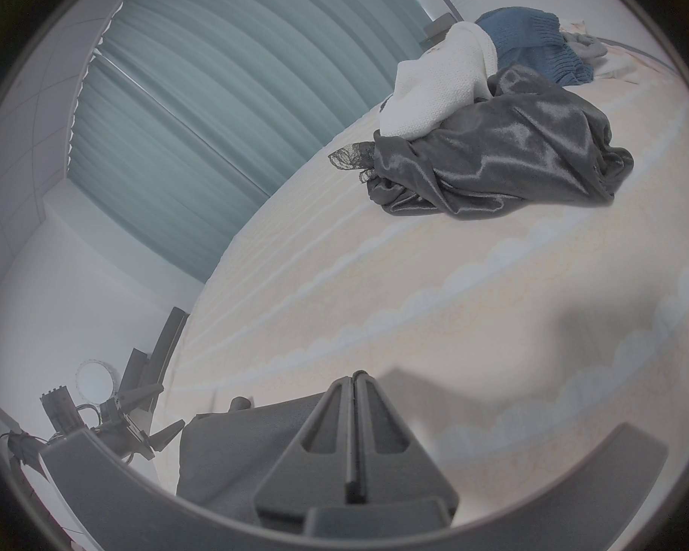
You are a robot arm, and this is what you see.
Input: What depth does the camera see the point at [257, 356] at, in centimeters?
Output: 20.2 centimeters
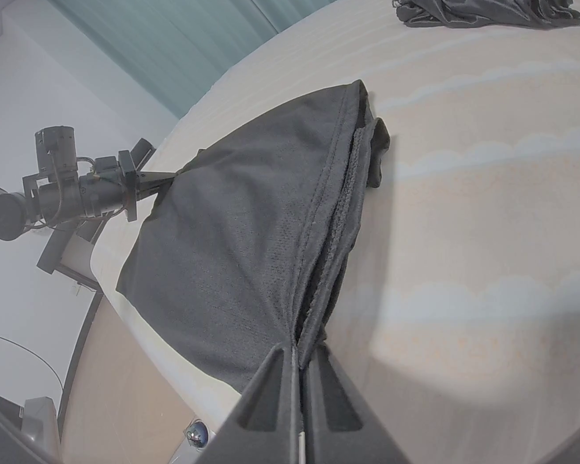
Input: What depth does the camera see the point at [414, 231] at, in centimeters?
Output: 9.9 centimeters
